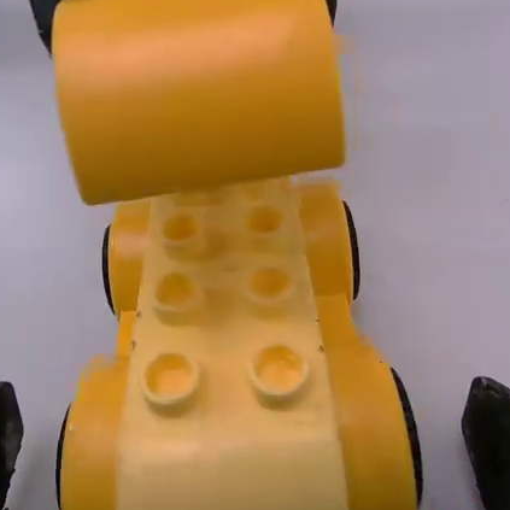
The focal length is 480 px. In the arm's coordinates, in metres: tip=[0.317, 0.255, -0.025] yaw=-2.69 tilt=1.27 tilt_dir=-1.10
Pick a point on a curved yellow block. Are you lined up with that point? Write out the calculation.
Curved yellow block: pixel (197, 83)
Where the gripper would land if lowered vertically: (243, 406)
Gap right in the image ~ 0.000 m
Gap up in the image ~ 0.004 m
Image right, in the arm's axes = (cos(yaw), sin(yaw)) = (cos(-2.69), sin(-2.69)) = (-0.900, -0.436)
Image up, in the arm's axes = (-sin(yaw), cos(yaw)) = (0.436, -0.900)
Move = gap right * image right + gap up * image up = 0.000 * (-0.900, -0.436) + 0.004 * (0.436, -0.900) = (0.002, -0.004) m
Goal = tip + move = (0.317, 0.255) + (0.002, -0.004) = (0.319, 0.251) m
Length of the move = sqrt(0.002**2 + (-0.004)**2) = 0.004 m
Lined up (within 0.02 m)? 0.004 < 0.02, so yes
